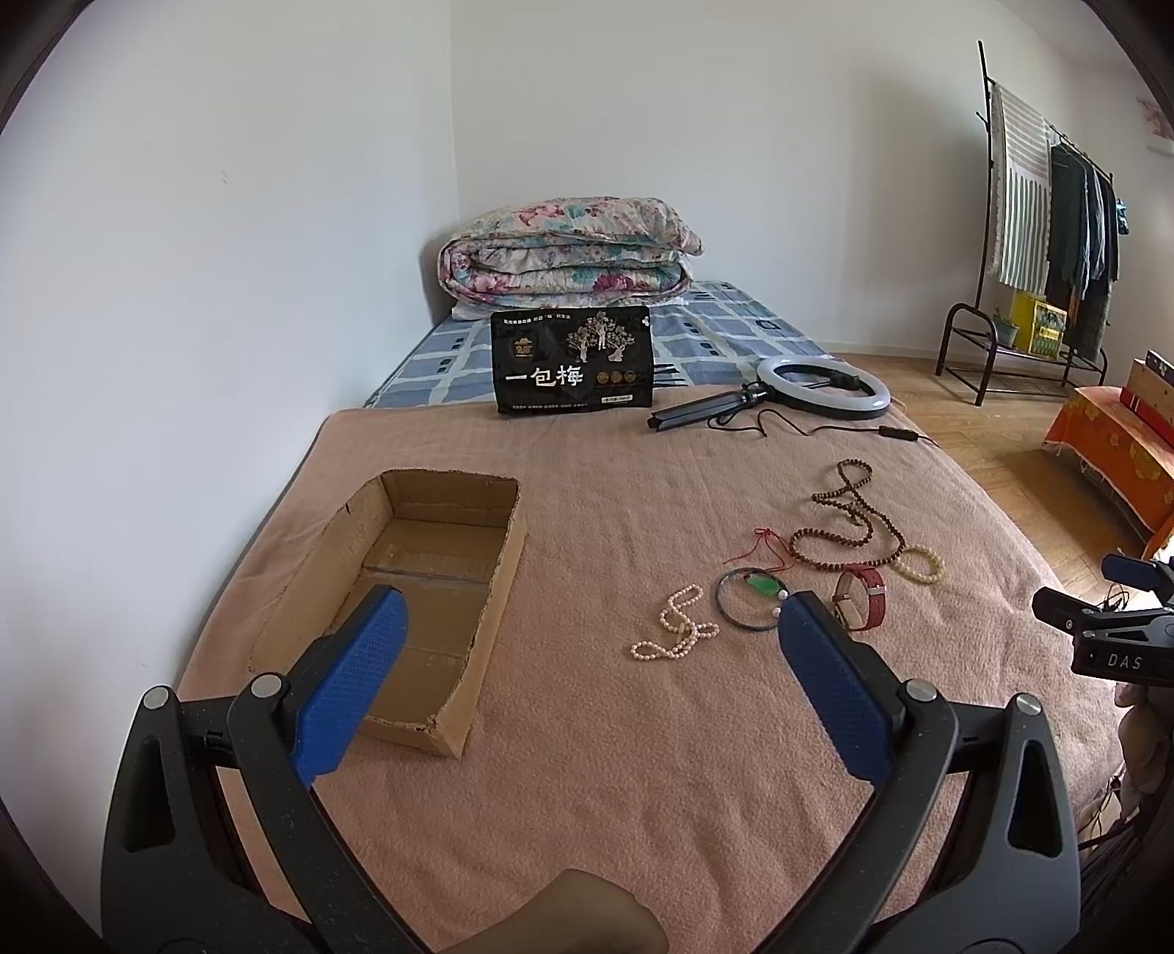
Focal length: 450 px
Q: so where's the red-strapped watch relative to the camera? x, y, z please, in centimetres, axes x right, y down, z forward.
A: (22.8, 9.4, 30.7)
